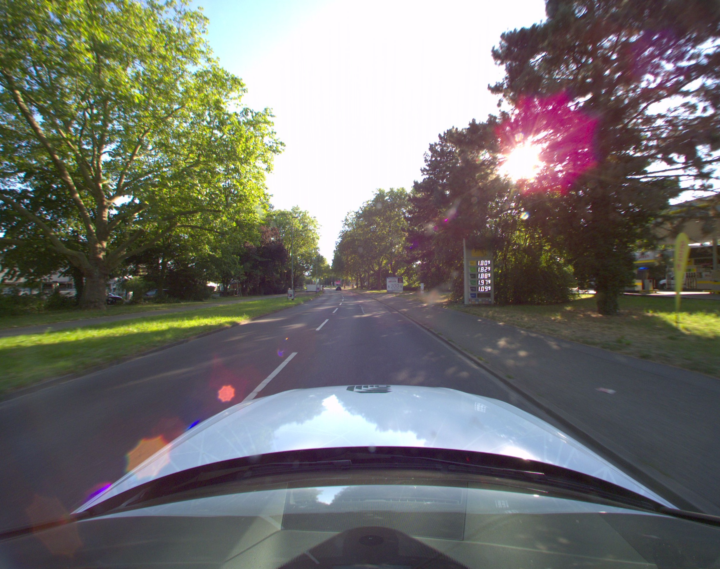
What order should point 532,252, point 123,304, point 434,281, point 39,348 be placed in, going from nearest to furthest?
point 39,348, point 532,252, point 123,304, point 434,281

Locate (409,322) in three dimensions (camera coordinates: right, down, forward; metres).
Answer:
(1.85, 1.63, 11.12)

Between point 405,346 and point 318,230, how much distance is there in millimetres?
65545

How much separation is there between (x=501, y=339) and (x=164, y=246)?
2957 cm

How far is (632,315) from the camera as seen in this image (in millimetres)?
9510

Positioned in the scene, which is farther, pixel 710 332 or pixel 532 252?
pixel 532 252

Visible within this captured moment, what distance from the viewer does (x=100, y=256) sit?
17044 mm

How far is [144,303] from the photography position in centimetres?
2366

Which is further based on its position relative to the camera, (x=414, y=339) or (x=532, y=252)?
(x=532, y=252)

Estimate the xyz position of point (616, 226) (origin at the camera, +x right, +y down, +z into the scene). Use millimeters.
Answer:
(9195, -2049, 9845)

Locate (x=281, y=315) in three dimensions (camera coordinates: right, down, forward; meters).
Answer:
(-4.67, 1.80, 15.10)

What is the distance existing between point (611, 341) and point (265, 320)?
12.5 metres

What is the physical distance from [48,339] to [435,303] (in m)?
19.7

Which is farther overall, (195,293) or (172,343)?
(195,293)

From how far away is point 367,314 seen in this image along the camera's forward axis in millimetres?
14594

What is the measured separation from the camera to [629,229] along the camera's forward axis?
971 cm

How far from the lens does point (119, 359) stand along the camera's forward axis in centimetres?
587

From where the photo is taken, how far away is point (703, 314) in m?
8.95

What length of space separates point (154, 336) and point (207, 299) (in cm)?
2468

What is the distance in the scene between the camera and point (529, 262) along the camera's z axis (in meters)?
15.7

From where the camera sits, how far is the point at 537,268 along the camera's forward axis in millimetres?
15275

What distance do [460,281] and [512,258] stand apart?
4.43 metres

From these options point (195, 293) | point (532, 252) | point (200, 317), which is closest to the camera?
point (200, 317)
